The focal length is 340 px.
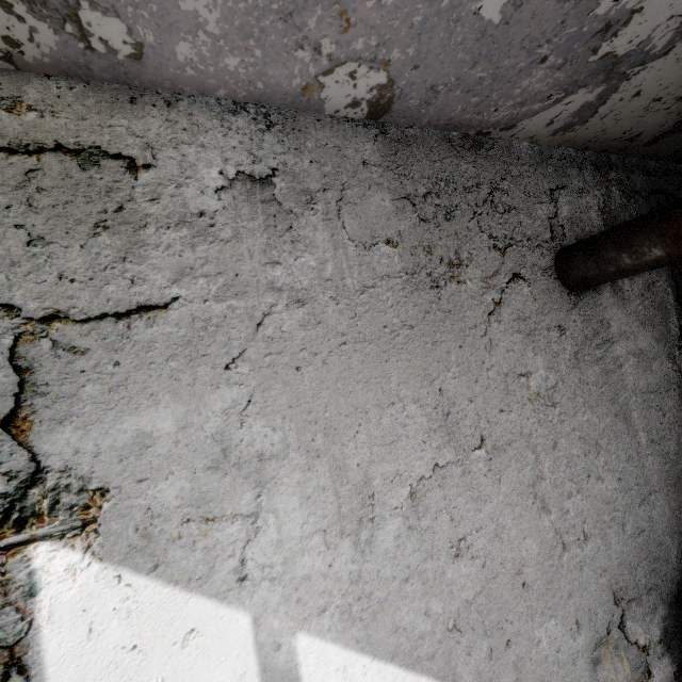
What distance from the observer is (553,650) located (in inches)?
131

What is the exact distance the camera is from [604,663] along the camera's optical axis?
11.7ft

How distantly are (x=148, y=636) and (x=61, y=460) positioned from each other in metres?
1.23

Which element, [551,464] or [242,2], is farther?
[551,464]

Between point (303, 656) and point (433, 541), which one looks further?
point (433, 541)

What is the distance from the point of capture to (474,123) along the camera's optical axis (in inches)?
152

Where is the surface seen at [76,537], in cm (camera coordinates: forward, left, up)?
(208, 161, -120)

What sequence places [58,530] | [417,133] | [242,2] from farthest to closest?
[417,133], [242,2], [58,530]

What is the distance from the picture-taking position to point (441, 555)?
3.02 metres

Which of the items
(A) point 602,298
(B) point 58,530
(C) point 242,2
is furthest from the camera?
(A) point 602,298

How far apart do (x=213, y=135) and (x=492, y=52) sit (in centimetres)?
251

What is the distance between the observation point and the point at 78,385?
220 cm

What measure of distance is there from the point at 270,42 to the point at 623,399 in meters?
5.43

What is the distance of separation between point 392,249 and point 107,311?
2.43m

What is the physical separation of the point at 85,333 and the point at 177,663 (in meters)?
2.21

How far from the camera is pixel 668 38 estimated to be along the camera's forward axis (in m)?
3.19

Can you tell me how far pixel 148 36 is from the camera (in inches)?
90.4

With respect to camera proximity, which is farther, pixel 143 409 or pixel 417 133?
pixel 417 133

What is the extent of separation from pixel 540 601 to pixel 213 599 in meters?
3.14

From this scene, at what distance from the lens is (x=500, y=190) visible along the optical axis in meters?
4.09

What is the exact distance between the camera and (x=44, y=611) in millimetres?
1972

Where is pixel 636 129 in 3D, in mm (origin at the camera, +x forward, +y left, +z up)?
(4656, -4038, 2888)

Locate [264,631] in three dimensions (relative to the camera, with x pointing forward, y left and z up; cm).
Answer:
(239, 53, -204)
